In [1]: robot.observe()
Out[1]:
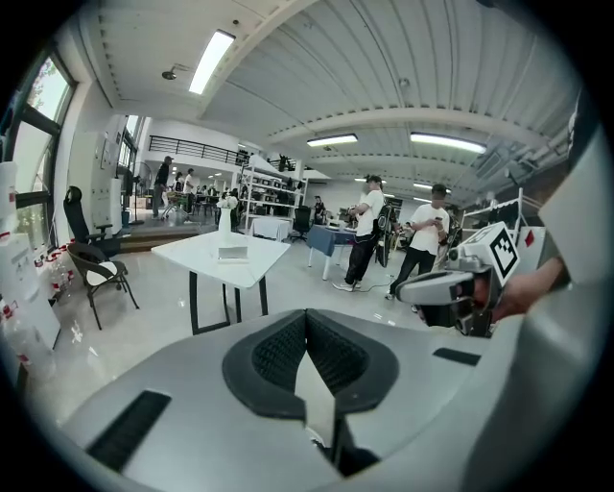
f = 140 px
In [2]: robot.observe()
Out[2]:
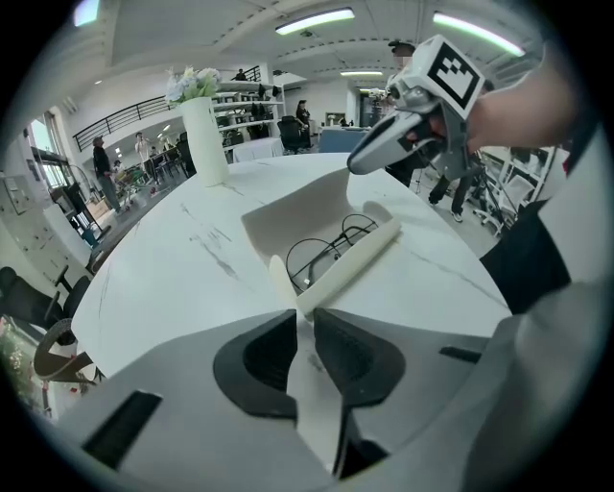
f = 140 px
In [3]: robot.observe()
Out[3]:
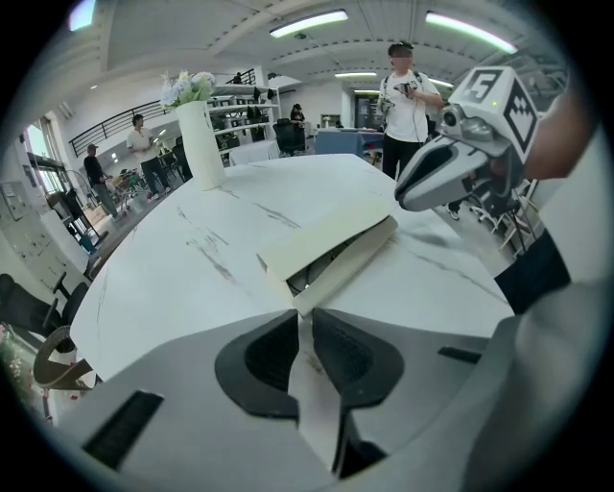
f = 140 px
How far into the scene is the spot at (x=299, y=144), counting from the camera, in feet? 10.6 feet
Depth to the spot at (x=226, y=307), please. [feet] 0.4 feet
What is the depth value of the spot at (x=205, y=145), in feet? 1.0 feet
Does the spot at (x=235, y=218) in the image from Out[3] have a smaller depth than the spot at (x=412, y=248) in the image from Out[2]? no
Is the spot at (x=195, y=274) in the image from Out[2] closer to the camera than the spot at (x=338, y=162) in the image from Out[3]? yes
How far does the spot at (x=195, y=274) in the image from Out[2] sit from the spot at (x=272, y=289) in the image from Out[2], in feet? 0.3 feet
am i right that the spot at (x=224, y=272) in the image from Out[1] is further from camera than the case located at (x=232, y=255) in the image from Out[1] no
